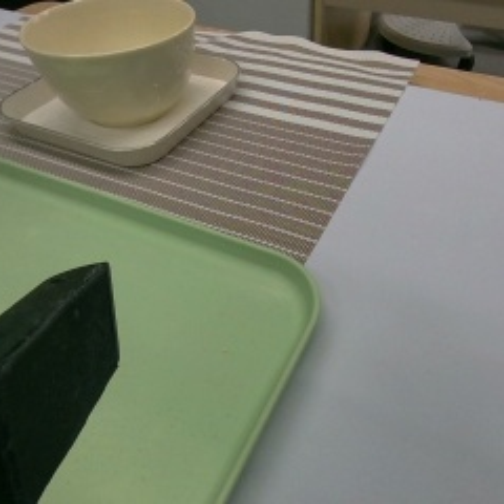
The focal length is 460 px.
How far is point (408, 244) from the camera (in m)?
0.257
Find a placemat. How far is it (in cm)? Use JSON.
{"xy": [253, 177], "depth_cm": 30.2}
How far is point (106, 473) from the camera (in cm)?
17.1
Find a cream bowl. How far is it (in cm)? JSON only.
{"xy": [139, 61], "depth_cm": 29.1}
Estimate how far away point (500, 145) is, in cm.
32.2
